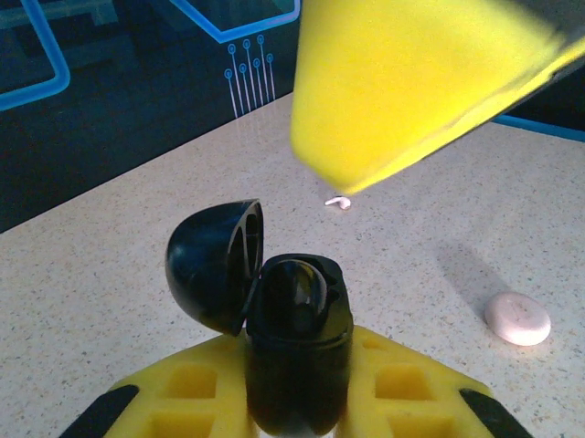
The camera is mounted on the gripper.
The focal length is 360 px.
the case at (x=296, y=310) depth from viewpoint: 5.9 centimeters
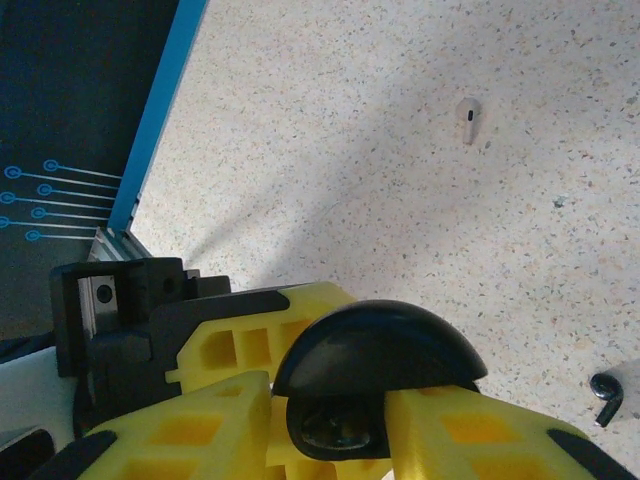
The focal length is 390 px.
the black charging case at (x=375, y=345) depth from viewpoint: 7.9 centimeters
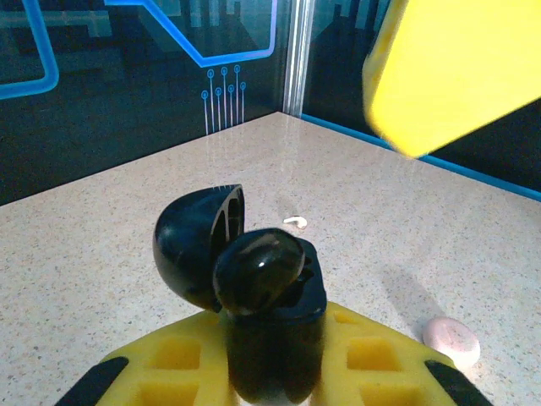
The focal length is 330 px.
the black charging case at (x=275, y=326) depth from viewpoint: 5.6 centimeters
